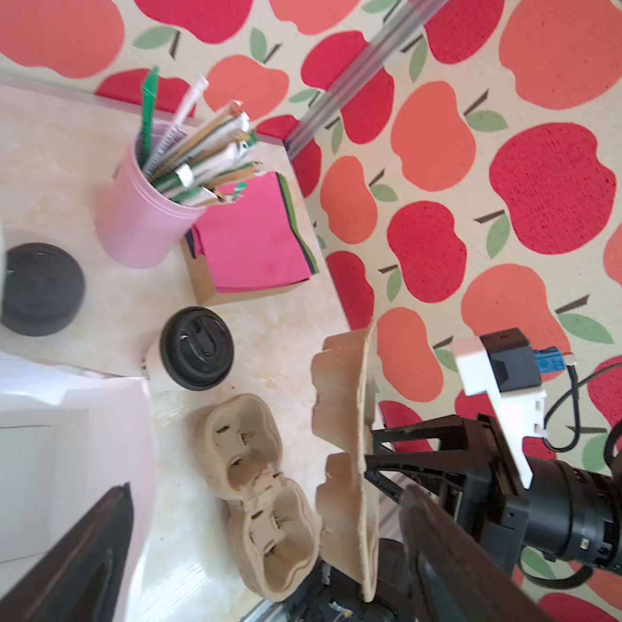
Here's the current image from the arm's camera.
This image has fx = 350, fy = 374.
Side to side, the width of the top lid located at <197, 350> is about 8cm.
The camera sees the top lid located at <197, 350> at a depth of 38cm.
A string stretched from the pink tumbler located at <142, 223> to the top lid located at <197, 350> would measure 15cm.
